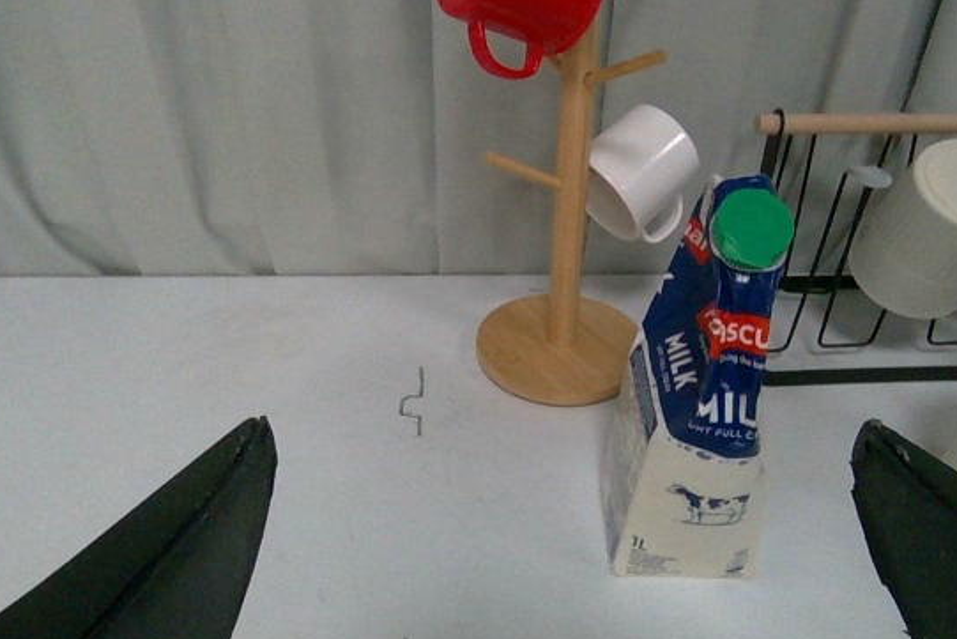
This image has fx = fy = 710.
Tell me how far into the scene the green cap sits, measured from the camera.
27.0 cm.
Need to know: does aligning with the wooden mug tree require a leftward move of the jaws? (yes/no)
No.
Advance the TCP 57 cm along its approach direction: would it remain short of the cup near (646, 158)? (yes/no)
No.
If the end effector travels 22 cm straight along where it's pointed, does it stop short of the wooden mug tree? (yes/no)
Yes.
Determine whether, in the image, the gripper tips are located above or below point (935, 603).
Above.
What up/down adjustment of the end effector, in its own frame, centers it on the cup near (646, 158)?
9.1 cm down.
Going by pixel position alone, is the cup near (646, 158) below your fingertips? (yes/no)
No.
